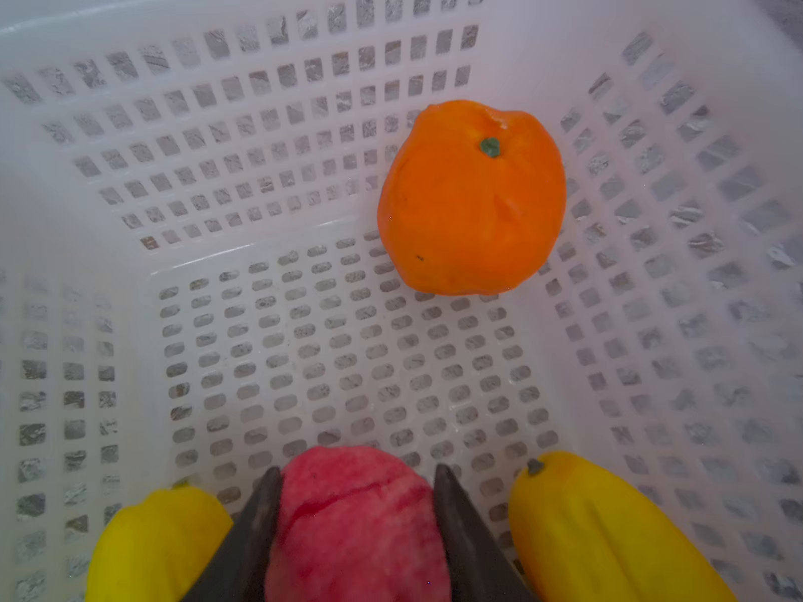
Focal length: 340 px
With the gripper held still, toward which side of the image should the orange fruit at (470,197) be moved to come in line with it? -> left
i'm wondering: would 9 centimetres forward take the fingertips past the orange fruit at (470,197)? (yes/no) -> Yes.
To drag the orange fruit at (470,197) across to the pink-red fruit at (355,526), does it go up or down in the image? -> down
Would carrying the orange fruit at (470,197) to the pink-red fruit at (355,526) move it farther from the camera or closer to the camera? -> closer
